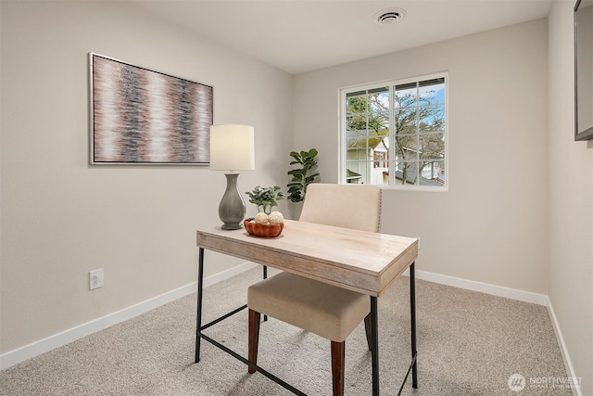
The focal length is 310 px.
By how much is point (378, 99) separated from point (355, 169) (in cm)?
81

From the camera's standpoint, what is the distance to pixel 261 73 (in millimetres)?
3457

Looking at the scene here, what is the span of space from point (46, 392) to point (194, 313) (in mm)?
958

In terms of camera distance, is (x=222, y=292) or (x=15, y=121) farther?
(x=222, y=292)

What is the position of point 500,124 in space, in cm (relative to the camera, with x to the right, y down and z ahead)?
(176, -63, 265)

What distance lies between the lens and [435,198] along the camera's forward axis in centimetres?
302

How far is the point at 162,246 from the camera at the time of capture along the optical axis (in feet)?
8.39

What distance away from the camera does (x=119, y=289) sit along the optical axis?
7.45 ft

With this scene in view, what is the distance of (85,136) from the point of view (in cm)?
204

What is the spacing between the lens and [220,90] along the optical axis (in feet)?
9.73

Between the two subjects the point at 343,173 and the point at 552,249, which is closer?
the point at 552,249

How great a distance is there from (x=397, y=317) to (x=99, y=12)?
3.00 m

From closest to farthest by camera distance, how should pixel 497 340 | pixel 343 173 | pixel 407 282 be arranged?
pixel 497 340, pixel 407 282, pixel 343 173

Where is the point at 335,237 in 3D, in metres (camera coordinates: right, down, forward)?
(0.20, 0.21, 1.58)

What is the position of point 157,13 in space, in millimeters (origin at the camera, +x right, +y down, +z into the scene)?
(-1076, -1433, 2389)

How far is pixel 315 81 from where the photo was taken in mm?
3736

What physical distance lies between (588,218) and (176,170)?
2.65m

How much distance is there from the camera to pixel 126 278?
2314mm

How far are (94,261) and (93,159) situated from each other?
2.31 feet

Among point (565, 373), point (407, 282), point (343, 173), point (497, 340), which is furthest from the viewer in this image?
point (343, 173)

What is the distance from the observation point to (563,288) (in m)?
1.87

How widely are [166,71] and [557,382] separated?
3234 mm

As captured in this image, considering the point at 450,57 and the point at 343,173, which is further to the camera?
the point at 343,173
